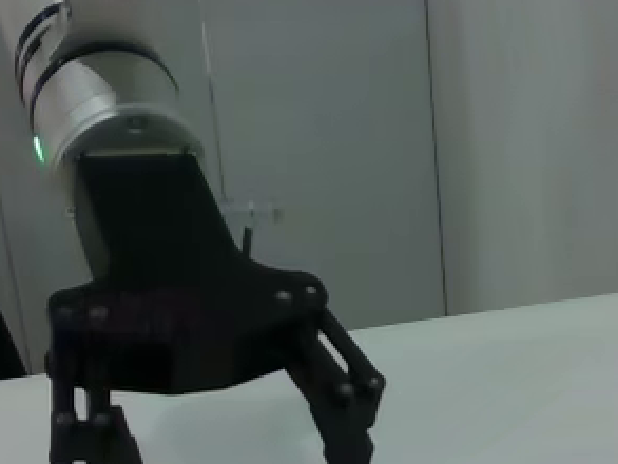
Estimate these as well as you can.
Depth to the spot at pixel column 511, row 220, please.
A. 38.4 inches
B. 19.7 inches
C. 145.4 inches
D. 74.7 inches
D.
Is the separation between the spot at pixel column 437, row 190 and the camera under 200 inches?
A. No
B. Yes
B.
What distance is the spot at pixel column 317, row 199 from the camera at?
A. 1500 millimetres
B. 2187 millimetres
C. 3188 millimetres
B.
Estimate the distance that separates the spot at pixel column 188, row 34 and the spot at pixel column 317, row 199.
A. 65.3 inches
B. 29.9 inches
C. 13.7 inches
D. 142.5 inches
C.
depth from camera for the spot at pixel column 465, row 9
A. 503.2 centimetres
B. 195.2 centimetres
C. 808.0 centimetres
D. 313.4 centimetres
B.
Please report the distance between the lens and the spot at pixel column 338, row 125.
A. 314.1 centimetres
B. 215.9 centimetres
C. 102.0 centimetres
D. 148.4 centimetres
B.
